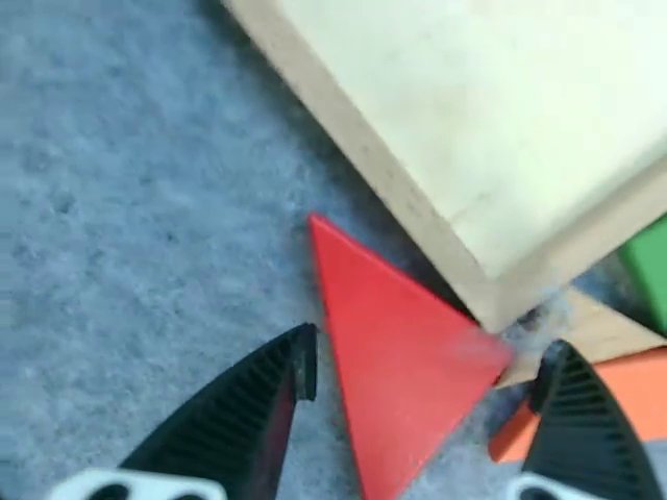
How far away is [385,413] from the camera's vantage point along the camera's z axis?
144 mm

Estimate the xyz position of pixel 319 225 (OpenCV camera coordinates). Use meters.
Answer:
(-0.008, -0.007, 0.133)

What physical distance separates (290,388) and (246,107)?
77 mm

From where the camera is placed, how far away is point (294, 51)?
0.12 m

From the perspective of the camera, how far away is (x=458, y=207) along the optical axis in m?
0.14

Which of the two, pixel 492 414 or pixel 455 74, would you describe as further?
pixel 492 414

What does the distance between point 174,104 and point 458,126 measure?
7.9 cm

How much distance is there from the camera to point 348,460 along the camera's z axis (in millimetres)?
156

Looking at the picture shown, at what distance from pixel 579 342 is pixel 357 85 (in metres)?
0.10

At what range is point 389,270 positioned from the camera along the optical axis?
5.32 inches

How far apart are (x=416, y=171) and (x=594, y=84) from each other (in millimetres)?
53

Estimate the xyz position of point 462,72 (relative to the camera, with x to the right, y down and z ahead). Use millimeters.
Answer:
(31, -48, 127)

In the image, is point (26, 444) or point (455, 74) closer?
point (455, 74)

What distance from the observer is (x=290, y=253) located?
14.0cm

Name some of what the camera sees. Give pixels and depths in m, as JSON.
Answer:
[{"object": "red triangle", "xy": [402, 406], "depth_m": 0.144}]

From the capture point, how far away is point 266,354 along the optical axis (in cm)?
11.0

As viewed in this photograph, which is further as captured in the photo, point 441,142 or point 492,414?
point 492,414

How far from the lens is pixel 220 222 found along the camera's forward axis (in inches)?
5.45
